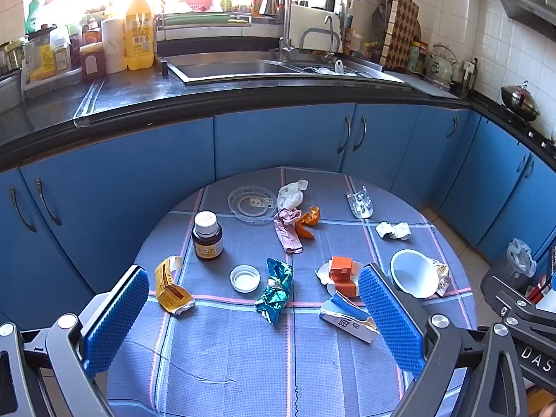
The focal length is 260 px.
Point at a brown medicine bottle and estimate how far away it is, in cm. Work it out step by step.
Position in the image: (207, 236)
Opposite edges: (192, 235), (222, 235)
Size in pixels = 222 - 192 = 30 px
Real size ~ 4.3 cm
Depth = focal length * real size / size in pixels = 260 * 4.3 / 30 = 37.3 cm
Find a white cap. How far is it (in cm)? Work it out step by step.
Position in the image: (245, 278)
Opposite edges: (229, 279), (260, 279)
Size in pixels = 260 - 229 = 31 px
Real size ~ 4.3 cm
Depth = focal length * real size / size in pixels = 260 * 4.3 / 31 = 36.1 cm
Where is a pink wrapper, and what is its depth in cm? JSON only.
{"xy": [287, 229], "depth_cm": 42.0}
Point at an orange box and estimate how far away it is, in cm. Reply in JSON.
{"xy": [343, 269], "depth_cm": 33.0}
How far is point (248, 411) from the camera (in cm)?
20.9
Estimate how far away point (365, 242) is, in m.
0.415
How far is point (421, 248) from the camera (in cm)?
40.2
